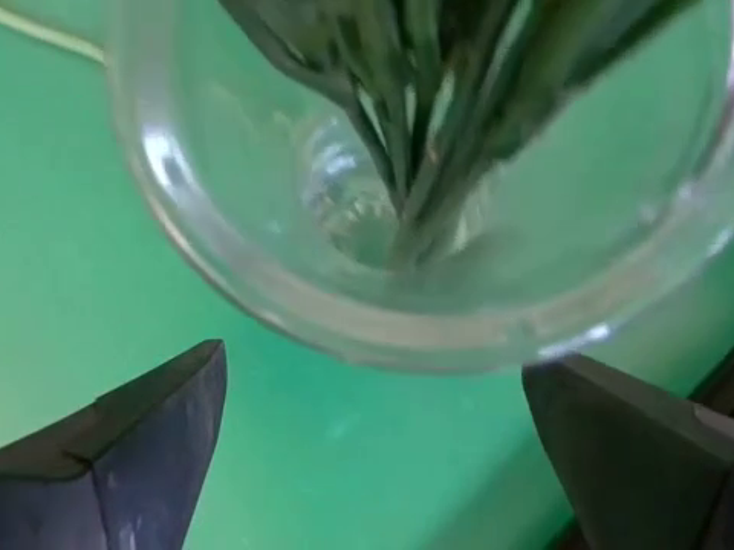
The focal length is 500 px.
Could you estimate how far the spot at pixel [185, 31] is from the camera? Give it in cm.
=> Looks like 17.4 cm.
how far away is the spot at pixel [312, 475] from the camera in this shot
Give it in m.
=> Somewhere near 0.181 m.
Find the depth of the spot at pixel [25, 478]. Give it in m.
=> Roughly 0.044 m from the viewpoint.
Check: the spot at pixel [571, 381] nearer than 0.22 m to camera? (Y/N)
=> Y
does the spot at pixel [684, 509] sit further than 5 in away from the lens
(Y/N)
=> N
